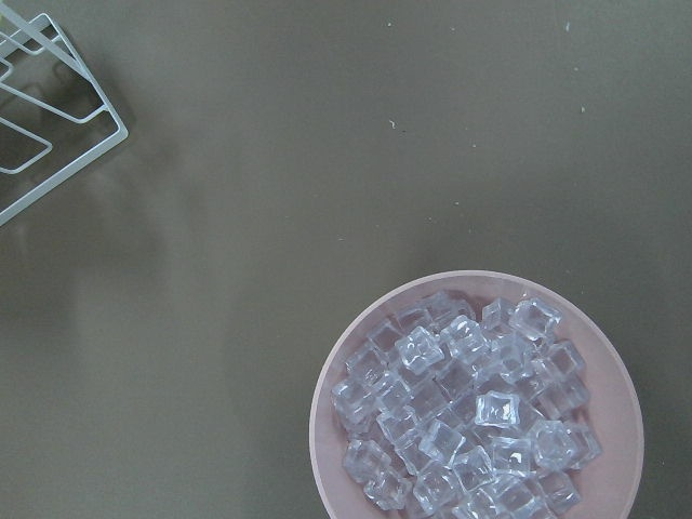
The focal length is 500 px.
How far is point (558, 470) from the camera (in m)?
0.33
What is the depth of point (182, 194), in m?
0.42
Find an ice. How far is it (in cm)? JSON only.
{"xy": [418, 350], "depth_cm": 33.9}
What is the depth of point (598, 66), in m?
0.41
